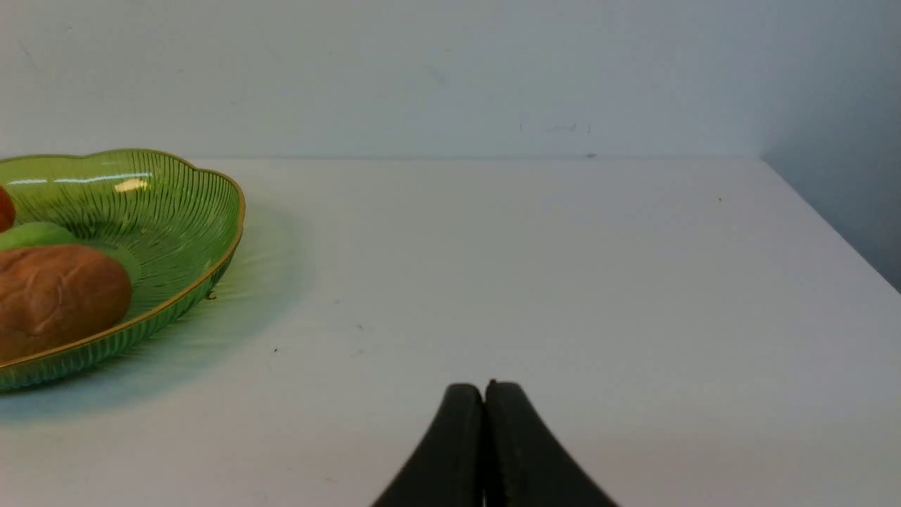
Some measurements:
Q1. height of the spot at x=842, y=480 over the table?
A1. 0.0 cm

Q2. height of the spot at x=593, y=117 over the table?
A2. 3.7 cm

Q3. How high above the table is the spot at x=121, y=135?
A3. 2.2 cm

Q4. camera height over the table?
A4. 24.5 cm

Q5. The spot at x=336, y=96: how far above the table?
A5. 5.7 cm

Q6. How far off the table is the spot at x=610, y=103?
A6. 5.0 cm

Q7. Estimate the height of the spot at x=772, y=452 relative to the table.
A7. 0.0 cm

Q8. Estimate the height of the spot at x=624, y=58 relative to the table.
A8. 9.1 cm

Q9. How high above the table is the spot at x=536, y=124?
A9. 3.1 cm

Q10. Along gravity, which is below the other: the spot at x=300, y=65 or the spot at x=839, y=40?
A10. the spot at x=300, y=65

